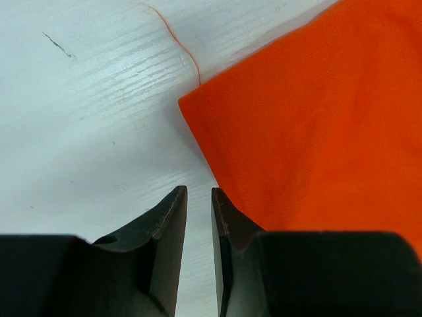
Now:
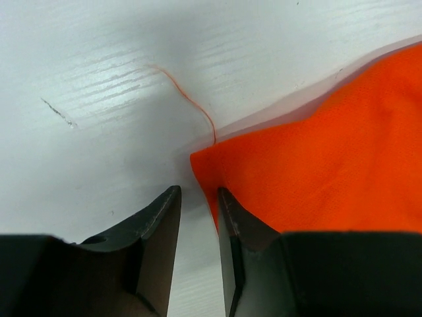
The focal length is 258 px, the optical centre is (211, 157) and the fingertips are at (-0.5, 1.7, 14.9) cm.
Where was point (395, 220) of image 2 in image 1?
[392, 155]
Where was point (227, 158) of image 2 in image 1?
[212, 98]
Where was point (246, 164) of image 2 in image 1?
[231, 104]
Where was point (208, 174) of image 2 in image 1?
[196, 117]
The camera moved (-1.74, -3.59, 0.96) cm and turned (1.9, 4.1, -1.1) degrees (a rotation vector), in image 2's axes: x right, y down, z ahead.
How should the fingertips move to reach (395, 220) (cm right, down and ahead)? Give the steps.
Same point in image 1: (392, 155)
Lens distortion: small
Corrected for the turn = (392, 155) rotated by (-1.9, -4.1, 1.1) degrees = (366, 167)
Parallax in y = 167 − 220 = -53 px
Pixels from centre = 167 − 157 = 10 px
Depth = (focal length × move down − pixels from centre × move ahead) / parallax = (258 × (-3.59) − 10 × 0.96) / (-53) = (-926.22 − 9.6) / (-53) = -935.82 / (-53) = 17.7 cm
Right of the camera ≈ 12.9 cm
Down from the camera ≈ 4.4 cm
From the fingertips = (right, down, depth) − fingertips = (12.9, 4.4, 17.7) − (-0.5, 1.7, 14.9) = (13.4, 2.7, 2.8) cm
Between the fingers? no
